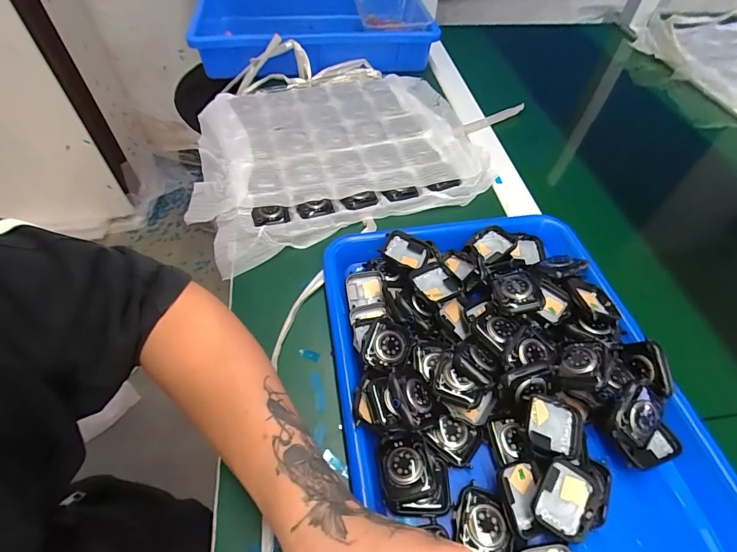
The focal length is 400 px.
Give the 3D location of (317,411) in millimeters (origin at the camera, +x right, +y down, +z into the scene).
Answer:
(-40, 107, 311)

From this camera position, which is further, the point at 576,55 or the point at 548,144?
the point at 548,144

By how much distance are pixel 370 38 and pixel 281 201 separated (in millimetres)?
328

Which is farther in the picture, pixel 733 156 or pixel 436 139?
pixel 733 156

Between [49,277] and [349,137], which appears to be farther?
[349,137]

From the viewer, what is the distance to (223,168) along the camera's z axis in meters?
0.463

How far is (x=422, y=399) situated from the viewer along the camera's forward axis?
28.6cm

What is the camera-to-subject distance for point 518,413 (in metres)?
0.295

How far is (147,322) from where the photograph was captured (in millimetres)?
280

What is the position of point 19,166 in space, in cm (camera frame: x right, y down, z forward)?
(-90.7, -28.6, 103.3)

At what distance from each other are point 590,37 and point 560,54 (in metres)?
0.060

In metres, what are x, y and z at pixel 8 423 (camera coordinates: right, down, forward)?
(-0.231, 0.094, 0.254)

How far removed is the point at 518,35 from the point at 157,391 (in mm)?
1189

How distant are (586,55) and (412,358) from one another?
0.869 meters

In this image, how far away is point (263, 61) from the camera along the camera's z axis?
1.996 ft

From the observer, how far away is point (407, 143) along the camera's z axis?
50.5 cm

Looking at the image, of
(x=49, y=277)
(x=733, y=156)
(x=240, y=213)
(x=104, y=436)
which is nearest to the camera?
(x=49, y=277)

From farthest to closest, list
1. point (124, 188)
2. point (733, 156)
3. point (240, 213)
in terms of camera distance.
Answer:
point (733, 156) > point (124, 188) > point (240, 213)

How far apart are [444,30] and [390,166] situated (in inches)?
18.24

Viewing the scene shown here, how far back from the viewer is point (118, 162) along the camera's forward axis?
1.259m

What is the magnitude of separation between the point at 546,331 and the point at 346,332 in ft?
0.546

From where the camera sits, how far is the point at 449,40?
0.795 m

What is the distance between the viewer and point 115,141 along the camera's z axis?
4.057 ft
